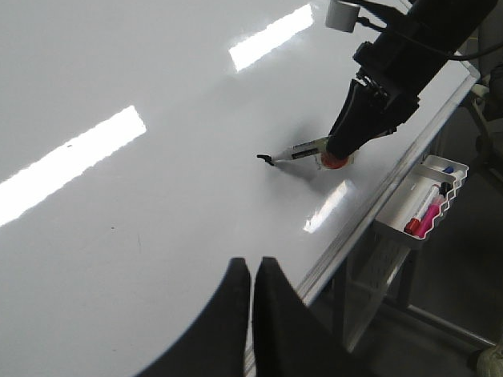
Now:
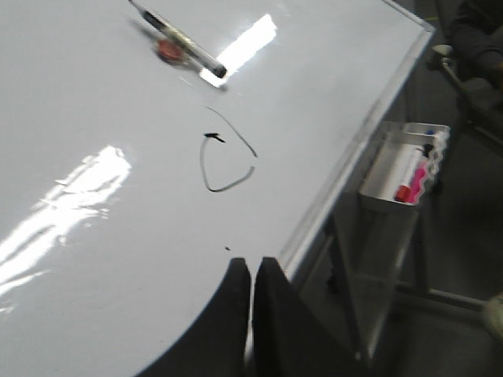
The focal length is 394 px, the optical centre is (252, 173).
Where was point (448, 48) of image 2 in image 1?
[485, 89]
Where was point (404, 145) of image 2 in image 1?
[423, 178]
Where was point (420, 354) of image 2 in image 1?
[386, 362]
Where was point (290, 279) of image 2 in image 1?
[312, 301]
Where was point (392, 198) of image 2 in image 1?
[403, 229]
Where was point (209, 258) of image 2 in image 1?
hidden
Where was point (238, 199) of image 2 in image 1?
[278, 220]
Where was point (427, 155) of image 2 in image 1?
[444, 194]
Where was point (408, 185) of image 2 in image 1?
[419, 219]
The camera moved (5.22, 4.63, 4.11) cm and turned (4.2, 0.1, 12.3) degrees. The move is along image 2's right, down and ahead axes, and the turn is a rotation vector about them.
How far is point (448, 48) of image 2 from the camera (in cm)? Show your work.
Same point in image 1: (485, 89)
Lens distortion: small
With the camera's turn undone = (485, 89) rotated by (-4.2, -0.1, -12.3) degrees = (460, 72)
Parallax in y = 72 - 48 = 24 px
Pixels from centre = 72 - 173 = -101 px
Depth = (focal length * move down - pixels from centre * move ahead) / parallax = (394 * 4.63 - (-101) * 4.11) / 24 = (1824.22 - (-415.11)) / 24 = 2239.33 / 24 = 93.3 cm
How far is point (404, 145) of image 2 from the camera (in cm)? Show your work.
Same point in image 1: (423, 178)
Lens distortion: small
With the camera's turn undone = (423, 178) rotated by (-4.2, -0.1, -12.3) degrees = (422, 170)
Parallax in y = 170 - 145 = 25 px
Pixels from centre = 170 - 173 = -3 px
Depth = (focal length * move down - pixels from centre * move ahead) / parallax = (394 * 4.63 - (-3) * 4.11) / 25 = (1824.22 - (-12.33)) / 25 = 1836.55 / 25 = 73.5 cm
